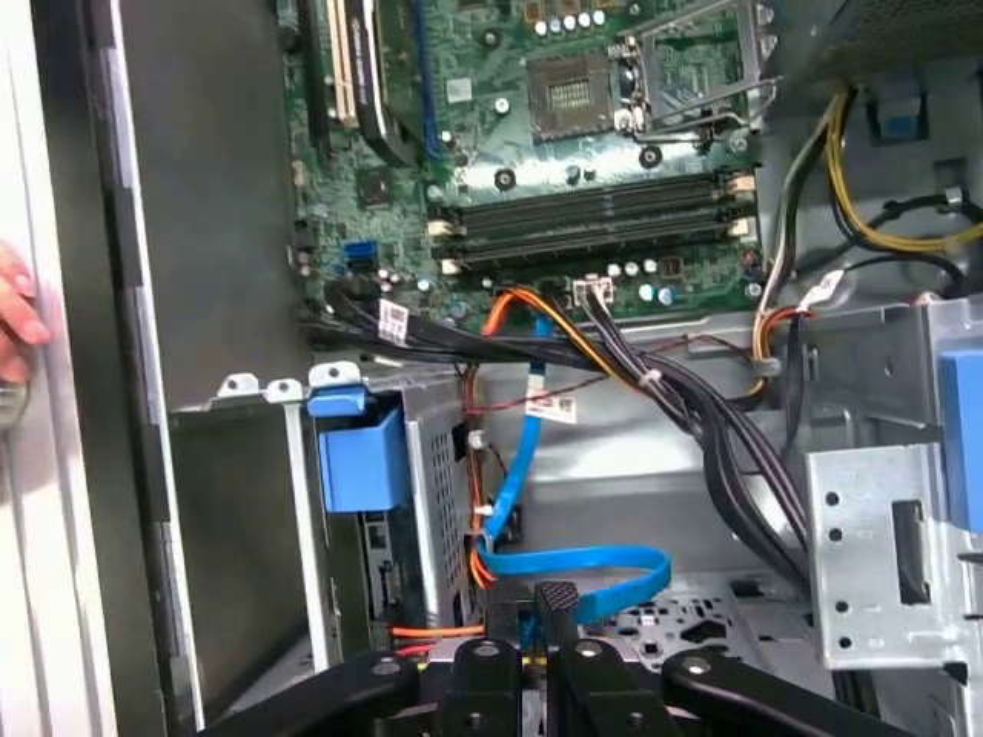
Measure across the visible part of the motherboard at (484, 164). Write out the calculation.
Physical size ≈ 24.4 cm
Endpoints: (294, 164), (754, 164)
Size in pixels = 754 - 294 = 460 px
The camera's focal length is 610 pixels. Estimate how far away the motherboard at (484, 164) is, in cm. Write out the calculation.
Depth = focal length · physical size / size in pixels = 610 · 24.4 / 460 = 32.4 cm
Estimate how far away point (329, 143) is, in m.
0.338
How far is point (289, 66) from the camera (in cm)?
34.3
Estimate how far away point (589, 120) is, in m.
0.313
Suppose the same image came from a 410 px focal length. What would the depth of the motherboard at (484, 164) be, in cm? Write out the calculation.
Depth = focal length · physical size / size in pixels = 410 · 24.4 / 460 = 21.7 cm
